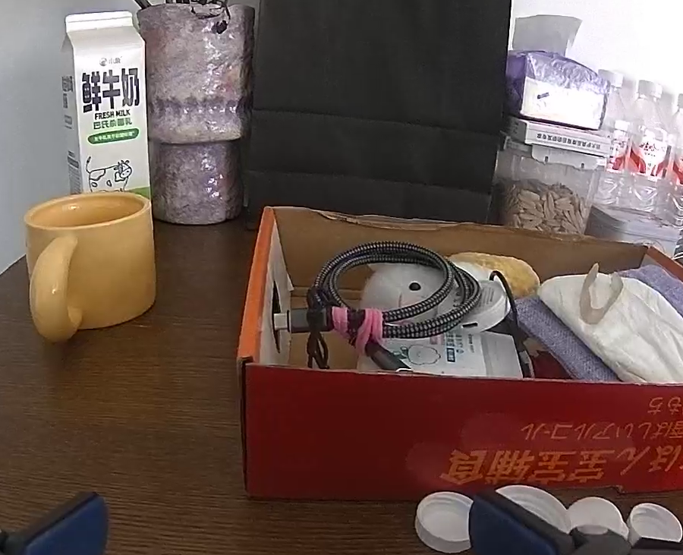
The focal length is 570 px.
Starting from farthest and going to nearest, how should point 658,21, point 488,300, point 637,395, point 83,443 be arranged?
1. point 658,21
2. point 488,300
3. point 83,443
4. point 637,395

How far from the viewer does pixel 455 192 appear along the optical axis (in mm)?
588

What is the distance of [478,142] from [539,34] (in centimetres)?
15.8

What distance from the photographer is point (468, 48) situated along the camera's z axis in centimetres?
53.6

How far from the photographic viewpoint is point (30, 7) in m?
0.601

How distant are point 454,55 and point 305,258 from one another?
0.279 m

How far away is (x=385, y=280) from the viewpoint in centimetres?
33.9

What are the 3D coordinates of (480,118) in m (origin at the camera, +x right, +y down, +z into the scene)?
(0.144, -0.165, 0.558)

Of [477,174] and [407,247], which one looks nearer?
[407,247]

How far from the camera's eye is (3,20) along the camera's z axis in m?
0.603

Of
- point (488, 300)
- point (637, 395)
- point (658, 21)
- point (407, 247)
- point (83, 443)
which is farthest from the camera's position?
point (658, 21)

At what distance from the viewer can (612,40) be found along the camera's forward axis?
63.2 centimetres

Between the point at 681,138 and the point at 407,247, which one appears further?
the point at 681,138

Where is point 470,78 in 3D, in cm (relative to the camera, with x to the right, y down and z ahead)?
(13.3, -20.5, 54.6)

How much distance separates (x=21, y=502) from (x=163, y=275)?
0.907 feet

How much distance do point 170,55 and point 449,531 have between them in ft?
1.637

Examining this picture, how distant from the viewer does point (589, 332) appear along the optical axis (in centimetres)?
29.6

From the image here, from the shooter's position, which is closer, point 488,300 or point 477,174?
point 488,300

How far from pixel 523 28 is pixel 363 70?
0.721 ft

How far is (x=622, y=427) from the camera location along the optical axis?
232mm

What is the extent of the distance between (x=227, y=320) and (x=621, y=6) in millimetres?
633

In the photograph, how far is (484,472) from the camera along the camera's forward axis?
23.7 centimetres

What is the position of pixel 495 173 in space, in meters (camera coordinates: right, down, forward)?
(0.171, -0.118, 0.611)
